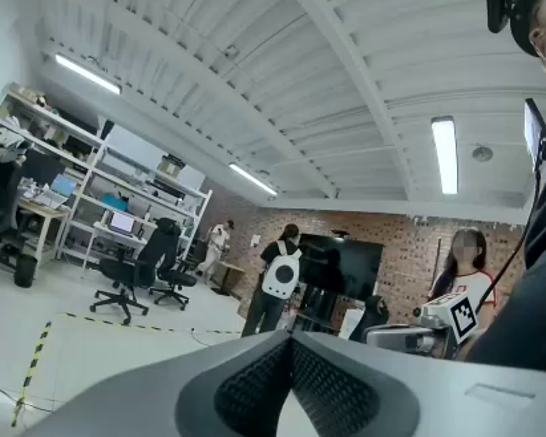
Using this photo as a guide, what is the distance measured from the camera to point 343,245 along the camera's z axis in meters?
2.502

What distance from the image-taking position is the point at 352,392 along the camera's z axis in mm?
59

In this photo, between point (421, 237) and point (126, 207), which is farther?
point (126, 207)

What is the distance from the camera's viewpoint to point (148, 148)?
5.024 meters

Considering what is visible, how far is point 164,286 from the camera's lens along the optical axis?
3034 millimetres

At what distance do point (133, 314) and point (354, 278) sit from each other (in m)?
2.544

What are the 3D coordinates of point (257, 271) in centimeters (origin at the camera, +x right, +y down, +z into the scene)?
(-36.7, 119.7, 441.4)

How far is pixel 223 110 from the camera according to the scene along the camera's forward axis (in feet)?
9.016

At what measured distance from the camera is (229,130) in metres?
3.206

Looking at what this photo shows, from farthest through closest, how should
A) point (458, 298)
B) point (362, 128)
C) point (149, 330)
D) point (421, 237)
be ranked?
point (421, 237), point (362, 128), point (149, 330), point (458, 298)

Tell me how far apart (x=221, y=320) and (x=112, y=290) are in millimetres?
1546

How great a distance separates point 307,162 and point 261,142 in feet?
2.744

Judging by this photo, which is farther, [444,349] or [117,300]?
[117,300]

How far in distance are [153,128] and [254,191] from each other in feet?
8.443

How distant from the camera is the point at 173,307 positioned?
2.486 meters

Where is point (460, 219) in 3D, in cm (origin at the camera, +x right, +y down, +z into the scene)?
(259.3, -1.1, 212.9)

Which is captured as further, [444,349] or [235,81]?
[235,81]

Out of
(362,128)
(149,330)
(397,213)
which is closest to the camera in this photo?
(149,330)

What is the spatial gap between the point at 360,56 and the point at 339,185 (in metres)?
2.475

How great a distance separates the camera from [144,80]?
8.025 ft

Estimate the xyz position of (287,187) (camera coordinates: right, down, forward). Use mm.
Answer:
(336, -718, 4636)

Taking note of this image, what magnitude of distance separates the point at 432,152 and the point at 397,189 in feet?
3.508

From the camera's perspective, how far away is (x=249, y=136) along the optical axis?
3173 mm
